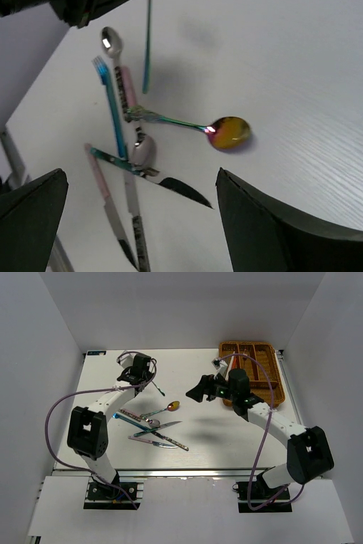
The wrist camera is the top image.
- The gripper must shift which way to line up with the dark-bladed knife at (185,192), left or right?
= right
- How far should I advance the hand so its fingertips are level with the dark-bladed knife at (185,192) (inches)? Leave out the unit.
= 3.8
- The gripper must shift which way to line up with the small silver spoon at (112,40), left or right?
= left
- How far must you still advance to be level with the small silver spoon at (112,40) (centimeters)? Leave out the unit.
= 39.1
